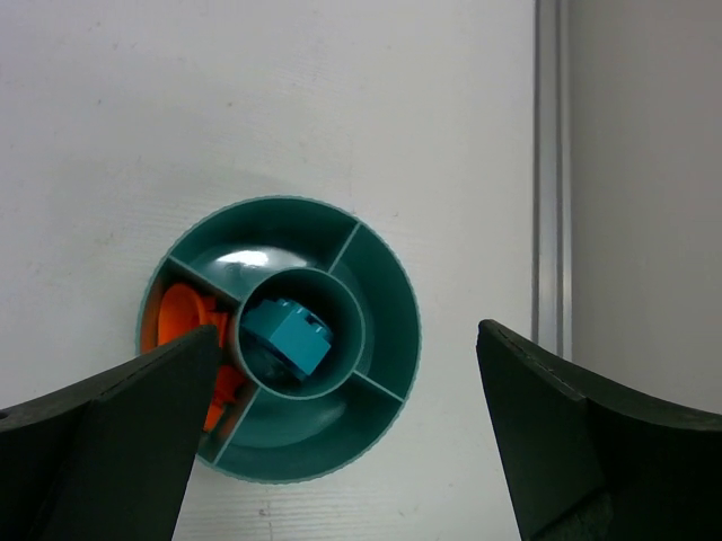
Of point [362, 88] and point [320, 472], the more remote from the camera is point [362, 88].
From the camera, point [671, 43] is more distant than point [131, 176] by 9.1 centimeters.
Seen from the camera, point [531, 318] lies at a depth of 40.4 centimeters.
